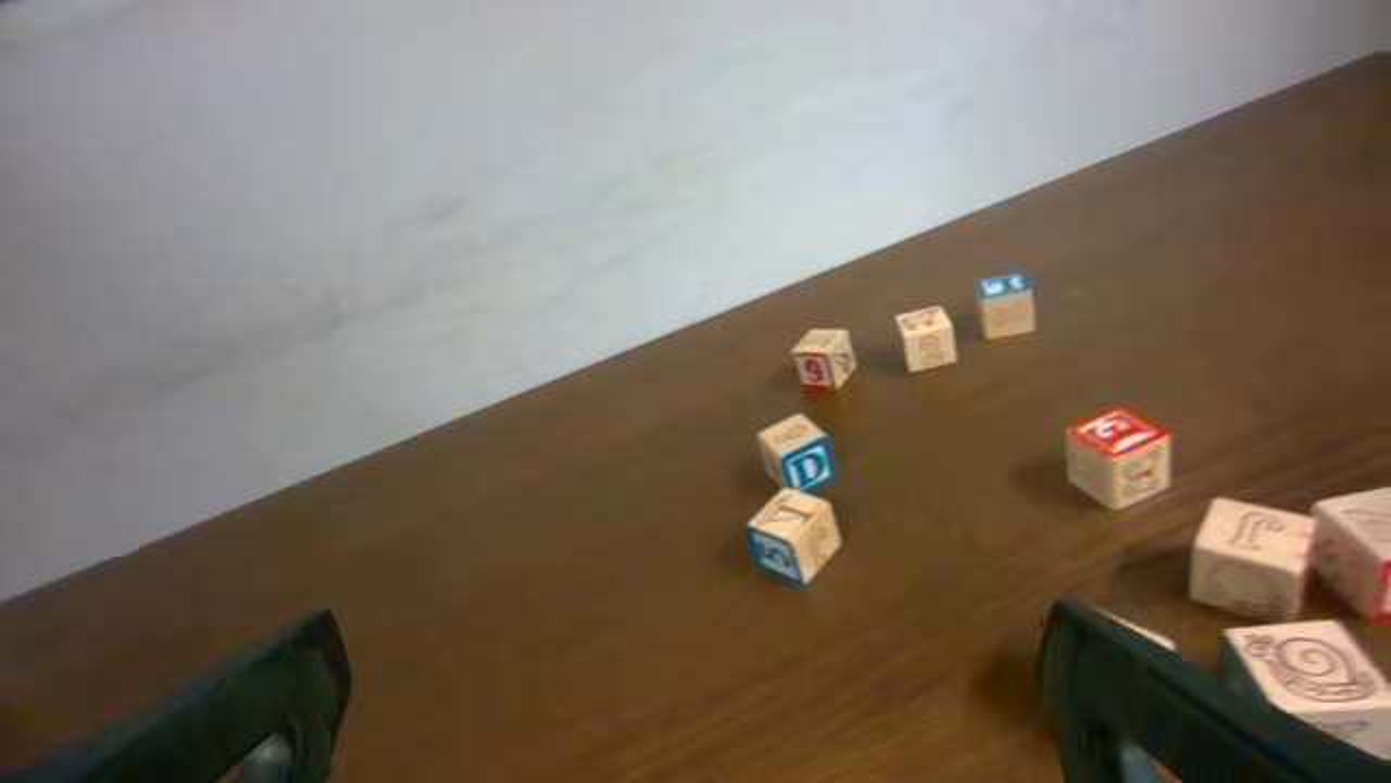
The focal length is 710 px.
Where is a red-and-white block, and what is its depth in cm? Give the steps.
Location: (1118, 442)
Opposite edges: (1118, 407), (1118, 507)
Apparent size = 507 - 407 = 100 px
Physical size ≈ 4.6 cm
Depth = focal length · physical size / apparent size = 710 · 4.6 / 100 = 32.7 cm
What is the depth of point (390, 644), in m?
0.389
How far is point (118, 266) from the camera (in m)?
0.519
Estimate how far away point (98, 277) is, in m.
0.519
